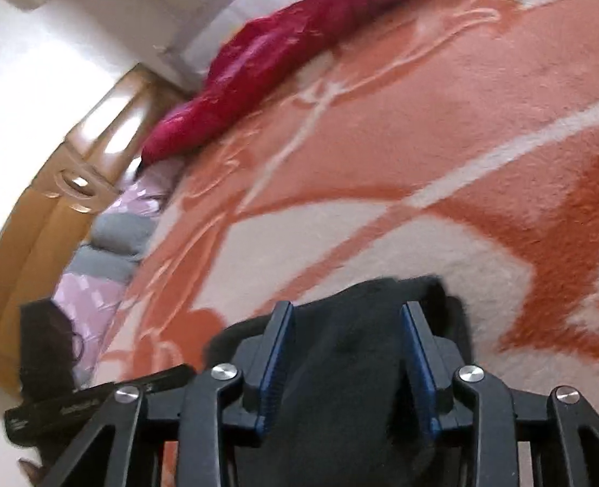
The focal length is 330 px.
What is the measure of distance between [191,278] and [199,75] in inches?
63.51

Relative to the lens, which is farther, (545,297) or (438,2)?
(438,2)

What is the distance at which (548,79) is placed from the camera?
22.3 centimetres

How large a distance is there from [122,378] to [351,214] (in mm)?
671

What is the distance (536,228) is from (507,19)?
35.3 cm

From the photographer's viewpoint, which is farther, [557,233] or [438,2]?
[438,2]

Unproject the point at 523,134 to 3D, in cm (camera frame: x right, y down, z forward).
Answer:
(18.6, -9.1, 22.2)

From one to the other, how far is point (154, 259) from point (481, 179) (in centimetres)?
90.5

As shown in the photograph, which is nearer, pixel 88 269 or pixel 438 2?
pixel 438 2

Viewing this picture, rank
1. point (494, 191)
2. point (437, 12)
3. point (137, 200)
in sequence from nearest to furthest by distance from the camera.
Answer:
point (494, 191)
point (437, 12)
point (137, 200)

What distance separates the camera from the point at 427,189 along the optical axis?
283 millimetres

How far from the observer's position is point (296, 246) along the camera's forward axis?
397 mm

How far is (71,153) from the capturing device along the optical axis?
4.157ft

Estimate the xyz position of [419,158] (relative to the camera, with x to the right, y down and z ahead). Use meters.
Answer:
(0.119, -0.085, 0.312)

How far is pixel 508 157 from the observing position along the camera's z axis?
0.735 ft

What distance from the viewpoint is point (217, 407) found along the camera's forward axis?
70mm

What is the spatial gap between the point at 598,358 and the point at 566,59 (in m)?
0.289

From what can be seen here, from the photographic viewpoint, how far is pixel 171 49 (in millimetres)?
1647

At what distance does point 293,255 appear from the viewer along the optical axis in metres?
0.390

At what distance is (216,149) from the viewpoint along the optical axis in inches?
40.94

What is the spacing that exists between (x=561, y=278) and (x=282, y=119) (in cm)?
65.9

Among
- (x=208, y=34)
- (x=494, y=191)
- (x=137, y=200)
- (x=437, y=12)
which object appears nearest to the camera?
(x=494, y=191)

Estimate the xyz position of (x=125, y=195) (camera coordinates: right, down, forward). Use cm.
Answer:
(-72.7, -18.4, 124.2)
